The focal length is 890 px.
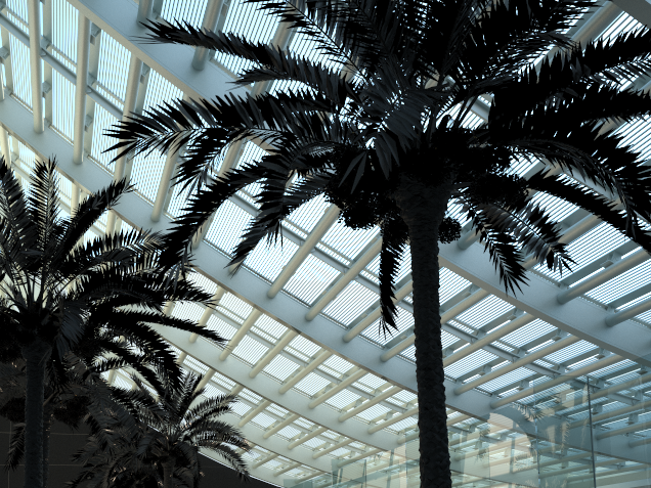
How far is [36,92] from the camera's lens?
17975 millimetres

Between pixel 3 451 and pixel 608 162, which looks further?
pixel 3 451

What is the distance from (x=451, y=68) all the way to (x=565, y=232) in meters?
6.00

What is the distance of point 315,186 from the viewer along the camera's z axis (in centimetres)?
892

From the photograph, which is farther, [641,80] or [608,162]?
[641,80]

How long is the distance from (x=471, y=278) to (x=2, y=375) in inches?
335

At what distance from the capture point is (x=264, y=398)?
2529cm

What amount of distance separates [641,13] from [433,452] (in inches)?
184

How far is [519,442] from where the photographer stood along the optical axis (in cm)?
815

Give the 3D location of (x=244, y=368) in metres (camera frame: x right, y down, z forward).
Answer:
(-2.31, 3.49, 25.20)

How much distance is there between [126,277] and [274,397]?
13.5 m

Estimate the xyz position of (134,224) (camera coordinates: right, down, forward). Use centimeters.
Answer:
(-399, -36, 1939)

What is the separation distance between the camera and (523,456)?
8.04 m

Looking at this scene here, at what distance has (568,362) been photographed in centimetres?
1758

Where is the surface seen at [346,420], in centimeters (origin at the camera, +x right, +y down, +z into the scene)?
(59, 508, 2552)

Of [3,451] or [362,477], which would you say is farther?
[3,451]

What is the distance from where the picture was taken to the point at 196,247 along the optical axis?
19449 mm

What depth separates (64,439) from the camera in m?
35.2

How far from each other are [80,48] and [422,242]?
9.65 metres

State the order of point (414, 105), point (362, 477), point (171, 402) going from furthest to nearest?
point (171, 402)
point (362, 477)
point (414, 105)

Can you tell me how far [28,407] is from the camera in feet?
39.0

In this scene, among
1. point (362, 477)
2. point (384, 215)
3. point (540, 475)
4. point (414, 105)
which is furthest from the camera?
point (362, 477)

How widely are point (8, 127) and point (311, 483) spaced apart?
9897mm
